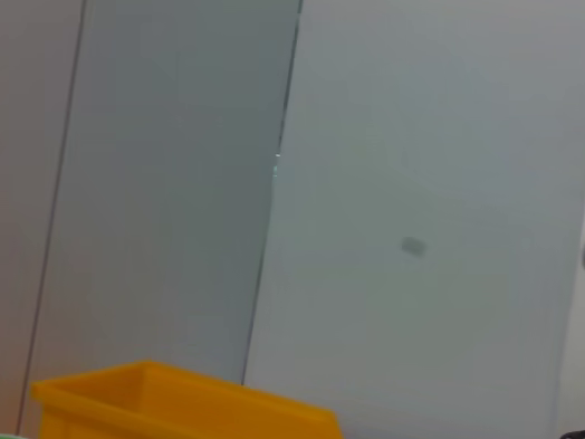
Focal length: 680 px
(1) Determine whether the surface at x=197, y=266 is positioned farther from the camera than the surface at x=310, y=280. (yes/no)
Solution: no
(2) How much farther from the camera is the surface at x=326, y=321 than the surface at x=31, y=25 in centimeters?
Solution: 41.0 centimetres
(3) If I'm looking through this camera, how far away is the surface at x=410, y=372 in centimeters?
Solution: 89.5 centimetres
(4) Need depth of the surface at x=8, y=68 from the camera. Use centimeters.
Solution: 49.8 centimetres
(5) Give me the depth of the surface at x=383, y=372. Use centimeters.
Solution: 90.3 centimetres
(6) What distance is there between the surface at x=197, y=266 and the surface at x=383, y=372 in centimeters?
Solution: 30.1 centimetres
